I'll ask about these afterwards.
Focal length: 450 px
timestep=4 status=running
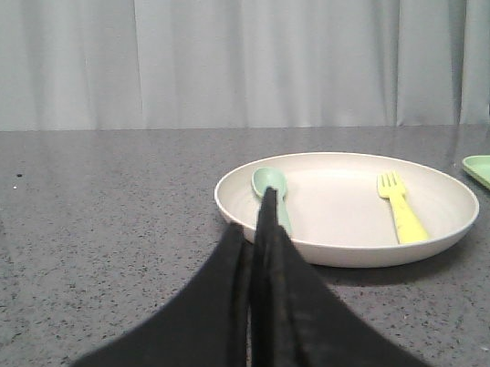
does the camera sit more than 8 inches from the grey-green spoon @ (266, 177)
yes
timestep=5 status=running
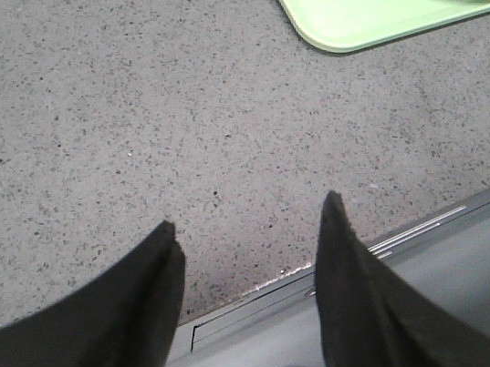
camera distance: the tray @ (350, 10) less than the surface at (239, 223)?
no
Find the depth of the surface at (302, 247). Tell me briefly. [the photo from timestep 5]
Close to 10.7 inches.
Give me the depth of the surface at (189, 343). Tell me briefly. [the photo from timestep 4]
Approximately 2.6 inches.
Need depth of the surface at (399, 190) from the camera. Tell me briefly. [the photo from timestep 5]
It's roughly 11.6 inches from the lens.
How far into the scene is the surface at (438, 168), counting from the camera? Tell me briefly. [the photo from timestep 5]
Estimated at 12.0 inches.
